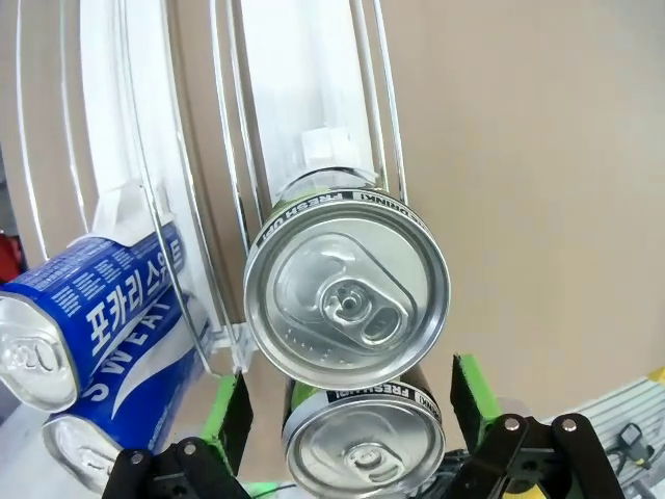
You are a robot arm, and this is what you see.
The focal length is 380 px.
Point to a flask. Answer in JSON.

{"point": null}

Find the depth of point (270,268). Answer in centimetres. Answer in JSON.

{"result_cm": 11.4}

What is the distance between point (185,179) and point (27,330), measured point to point (centimetres)? Answer in JSON.

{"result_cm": 14.1}

